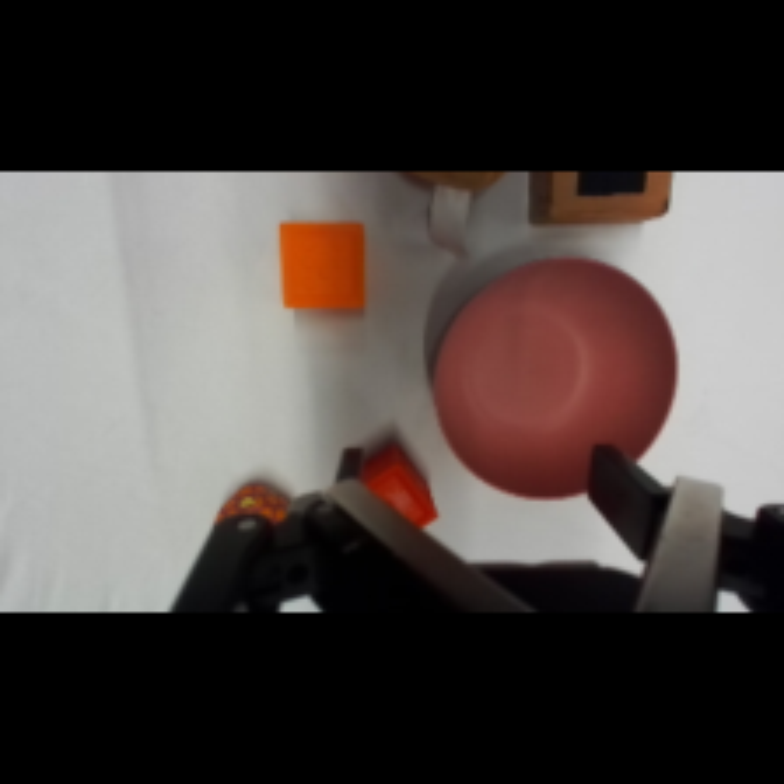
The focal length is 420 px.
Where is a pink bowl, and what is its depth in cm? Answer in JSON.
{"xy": [554, 376], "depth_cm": 35.6}
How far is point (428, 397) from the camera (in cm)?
35.9
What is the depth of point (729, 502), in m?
0.394
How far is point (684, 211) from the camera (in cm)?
33.7
